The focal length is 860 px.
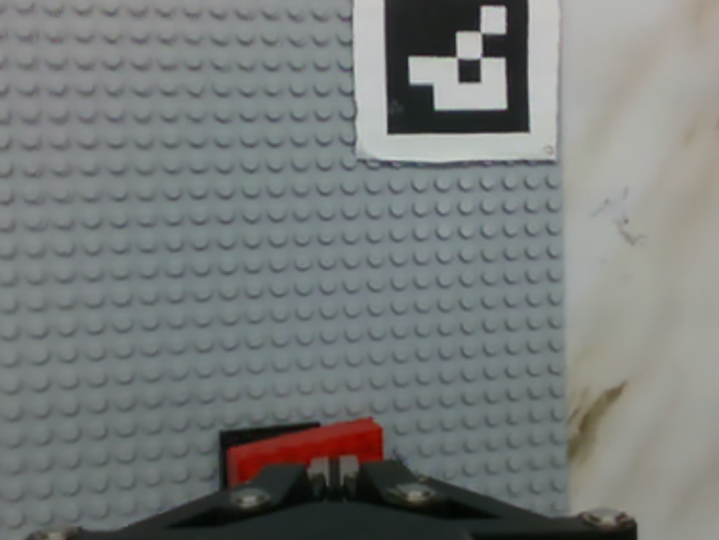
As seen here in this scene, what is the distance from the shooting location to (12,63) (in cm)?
25.0

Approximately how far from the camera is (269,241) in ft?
0.89

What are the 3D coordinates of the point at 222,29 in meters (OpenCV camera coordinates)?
(-0.043, -0.074, 0.264)

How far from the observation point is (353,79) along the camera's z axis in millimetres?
276

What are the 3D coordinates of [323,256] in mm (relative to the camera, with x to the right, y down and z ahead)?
(-12, -4, 276)

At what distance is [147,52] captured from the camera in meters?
0.26

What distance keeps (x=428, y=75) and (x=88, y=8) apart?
108 millimetres

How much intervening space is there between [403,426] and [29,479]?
0.383 feet

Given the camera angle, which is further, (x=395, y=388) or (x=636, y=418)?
(x=636, y=418)

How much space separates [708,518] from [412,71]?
0.638ft

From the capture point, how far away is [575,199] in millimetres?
299

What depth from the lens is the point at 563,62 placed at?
0.968 ft

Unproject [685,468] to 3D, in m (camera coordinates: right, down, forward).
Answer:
(0.118, 0.071, 0.318)

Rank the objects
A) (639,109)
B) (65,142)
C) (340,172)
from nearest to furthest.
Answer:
(65,142), (340,172), (639,109)

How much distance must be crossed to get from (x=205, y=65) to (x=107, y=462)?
12.5 centimetres

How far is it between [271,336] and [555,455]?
0.11 m

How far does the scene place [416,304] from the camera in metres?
0.29

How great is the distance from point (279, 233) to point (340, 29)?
0.224 feet

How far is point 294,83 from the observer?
270mm

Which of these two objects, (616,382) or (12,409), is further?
(616,382)

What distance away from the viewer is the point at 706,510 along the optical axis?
0.32 m

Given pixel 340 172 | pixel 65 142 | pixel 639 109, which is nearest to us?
pixel 65 142
